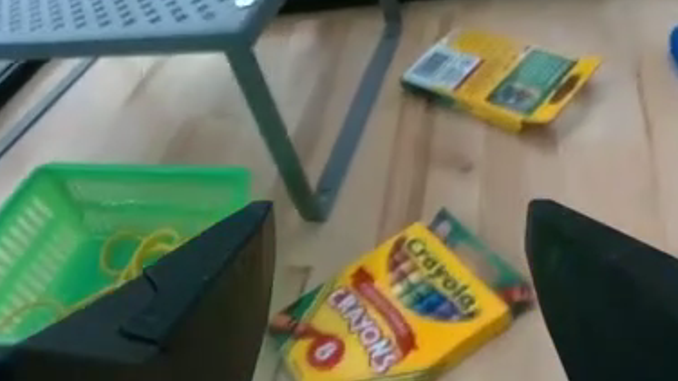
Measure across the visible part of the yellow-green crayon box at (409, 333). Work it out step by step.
True span ≈ 7.0 cm
Endpoints: (357, 261), (439, 375)
Span in the image = √((439 - 357)² + (375 - 261)²) = 140 px
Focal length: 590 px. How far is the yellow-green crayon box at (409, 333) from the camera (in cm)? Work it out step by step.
Depth = focal length × true span / span in the image = 590 × 7.0 / 140 = 29.5 cm
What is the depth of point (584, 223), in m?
0.09
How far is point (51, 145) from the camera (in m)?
0.48
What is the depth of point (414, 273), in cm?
29.0
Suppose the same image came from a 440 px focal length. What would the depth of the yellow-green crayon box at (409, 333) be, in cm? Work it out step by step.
Depth = focal length × true span / span in the image = 440 × 7.0 / 140 = 22.0 cm
